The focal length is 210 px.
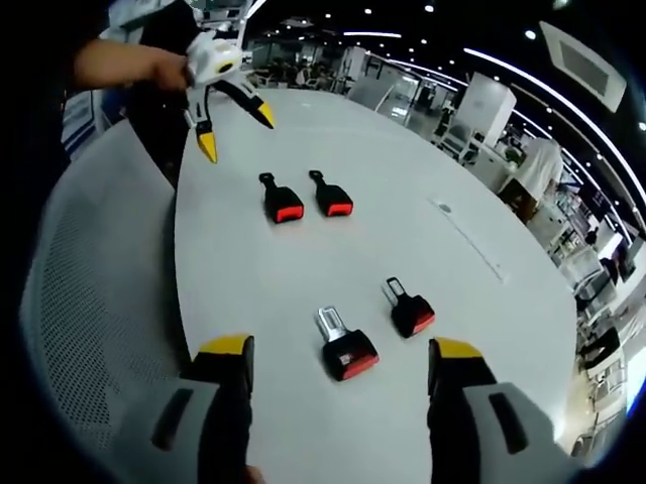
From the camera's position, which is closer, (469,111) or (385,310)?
(385,310)

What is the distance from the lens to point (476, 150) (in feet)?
7.791

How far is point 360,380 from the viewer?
0.660 ft

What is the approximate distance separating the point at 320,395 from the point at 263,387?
0.194 ft

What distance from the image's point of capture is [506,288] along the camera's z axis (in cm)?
35.6

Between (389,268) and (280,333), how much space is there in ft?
0.617

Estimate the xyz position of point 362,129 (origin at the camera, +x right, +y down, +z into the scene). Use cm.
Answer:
(13.8, -50.3, 81.3)

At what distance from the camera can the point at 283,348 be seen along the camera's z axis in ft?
0.689

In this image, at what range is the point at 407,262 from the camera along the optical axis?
1.109 ft

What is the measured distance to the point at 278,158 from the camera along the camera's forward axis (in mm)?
477

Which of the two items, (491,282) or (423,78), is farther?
(423,78)

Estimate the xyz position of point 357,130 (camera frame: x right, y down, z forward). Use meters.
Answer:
(0.112, -0.478, 0.784)

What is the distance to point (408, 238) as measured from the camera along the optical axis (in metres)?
0.380

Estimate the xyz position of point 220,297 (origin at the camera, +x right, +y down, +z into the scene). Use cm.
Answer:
(-13.4, 6.3, 22.9)

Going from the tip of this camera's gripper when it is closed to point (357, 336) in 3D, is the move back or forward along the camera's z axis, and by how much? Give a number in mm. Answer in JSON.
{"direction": "forward", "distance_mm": 90}

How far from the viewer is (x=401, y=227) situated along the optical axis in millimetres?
396

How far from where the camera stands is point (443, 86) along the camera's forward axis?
360.3cm

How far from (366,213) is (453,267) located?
0.655 ft

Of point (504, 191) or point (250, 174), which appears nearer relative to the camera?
point (250, 174)

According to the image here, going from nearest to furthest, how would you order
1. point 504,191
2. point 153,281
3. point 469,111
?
1. point 153,281
2. point 504,191
3. point 469,111

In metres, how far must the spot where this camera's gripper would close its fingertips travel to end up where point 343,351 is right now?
0.089

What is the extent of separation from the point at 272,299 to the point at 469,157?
11.013ft

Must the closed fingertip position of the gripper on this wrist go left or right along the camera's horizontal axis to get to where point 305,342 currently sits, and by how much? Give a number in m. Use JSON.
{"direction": "left", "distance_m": 0.032}

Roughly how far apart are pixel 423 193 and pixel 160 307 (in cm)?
61.3

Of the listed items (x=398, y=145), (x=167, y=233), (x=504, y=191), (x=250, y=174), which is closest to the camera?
(x=167, y=233)

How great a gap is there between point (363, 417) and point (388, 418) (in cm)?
2.9

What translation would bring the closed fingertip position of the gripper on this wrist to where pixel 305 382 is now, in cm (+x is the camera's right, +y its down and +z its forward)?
(-3.1, 8.1, 6.4)
